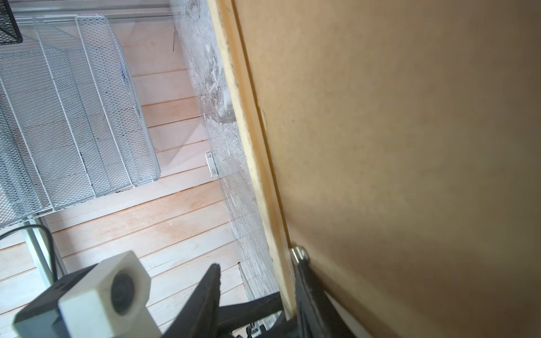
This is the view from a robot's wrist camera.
Given pixel [272, 48] and pixel [210, 177], return the one closer to the camera. Pixel [272, 48], it seems.
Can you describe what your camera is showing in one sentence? A black gripper is beside the edge of a large brown board with a pale wooden strip, with a wire mesh basket, a white and black device and pale wooden planks on the other side.
Is pixel [125, 67] more than 20 cm from where the picture was taken? Answer yes or no. Yes.
Camera distance of pixel [321, 289]? That's 7.3 cm.
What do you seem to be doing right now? You seem to be gripping or reaching for a small shiny metal piece at the edge of a brown board.
Estimate the extra distance from the camera to pixel [118, 257] compared with the point near [299, 252]. Estimated 2.3 cm.
